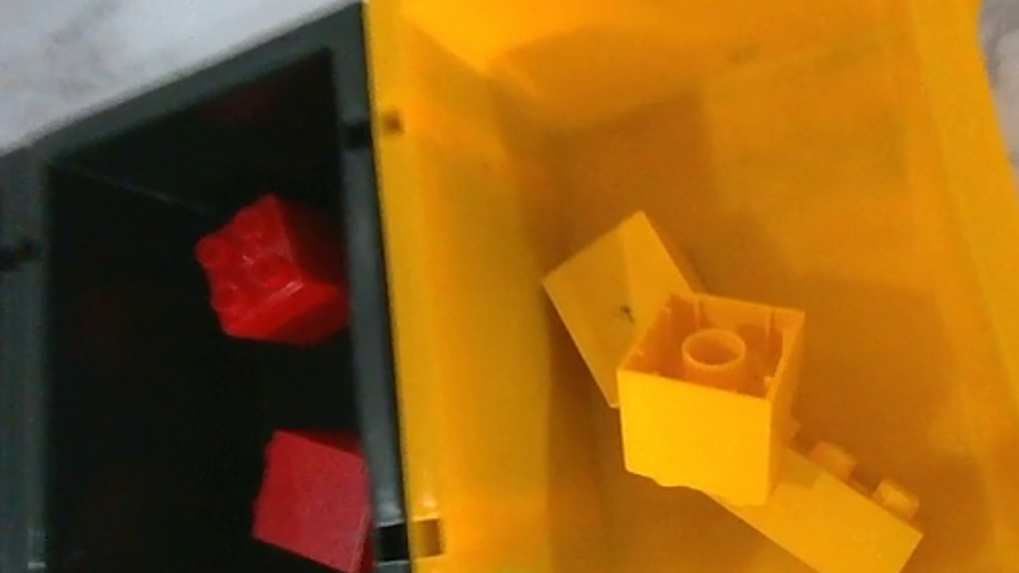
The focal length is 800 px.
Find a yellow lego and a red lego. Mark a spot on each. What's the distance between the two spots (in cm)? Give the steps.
Yellow lego: pixel (711, 372), depth ≈ 15.8 cm
Red lego: pixel (275, 265), depth ≈ 22.8 cm
Gap in the image plane ≈ 11.8 cm
Depth gap = 22.8 - 15.8 = 7.0 cm
Straight-line distance = √(gap in the image plane² + depth gap²) = √(11.8² + 7.0²) = 13.7 cm
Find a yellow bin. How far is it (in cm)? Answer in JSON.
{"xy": [733, 53], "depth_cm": 21.5}
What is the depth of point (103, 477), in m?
0.215
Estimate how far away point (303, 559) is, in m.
0.257
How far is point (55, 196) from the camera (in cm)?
22.0
